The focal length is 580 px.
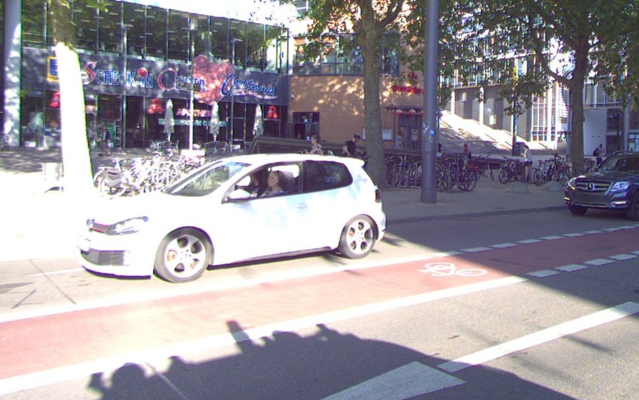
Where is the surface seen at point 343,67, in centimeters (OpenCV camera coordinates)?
(195, -1027, 4620)

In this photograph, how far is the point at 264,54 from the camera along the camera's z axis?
45.0 metres

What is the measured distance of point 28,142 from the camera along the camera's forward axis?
122ft

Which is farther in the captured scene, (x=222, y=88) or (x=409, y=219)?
(x=222, y=88)

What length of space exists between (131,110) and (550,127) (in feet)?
160

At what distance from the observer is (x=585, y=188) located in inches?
533

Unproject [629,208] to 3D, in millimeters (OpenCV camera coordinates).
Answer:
(7204, 212, 12982)

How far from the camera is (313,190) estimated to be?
7.94 meters

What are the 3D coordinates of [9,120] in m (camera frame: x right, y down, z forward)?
(-18.01, -4.56, 35.69)

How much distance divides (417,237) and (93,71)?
34.1m

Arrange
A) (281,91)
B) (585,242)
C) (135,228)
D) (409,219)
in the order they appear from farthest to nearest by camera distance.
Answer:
1. (281,91)
2. (409,219)
3. (585,242)
4. (135,228)

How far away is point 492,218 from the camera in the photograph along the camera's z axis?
12860 millimetres

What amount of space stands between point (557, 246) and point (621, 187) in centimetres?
522

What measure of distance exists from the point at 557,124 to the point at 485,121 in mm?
11306

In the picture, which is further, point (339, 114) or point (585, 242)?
point (339, 114)

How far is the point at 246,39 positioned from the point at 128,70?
8.99 m

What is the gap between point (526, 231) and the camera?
35.6 feet

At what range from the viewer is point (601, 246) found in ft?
29.7

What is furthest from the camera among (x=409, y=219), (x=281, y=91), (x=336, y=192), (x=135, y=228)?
(x=281, y=91)

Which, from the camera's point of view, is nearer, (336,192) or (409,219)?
(336,192)

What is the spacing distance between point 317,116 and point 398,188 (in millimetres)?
30634

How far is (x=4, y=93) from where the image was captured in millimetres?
35528

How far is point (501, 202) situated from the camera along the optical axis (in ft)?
49.7
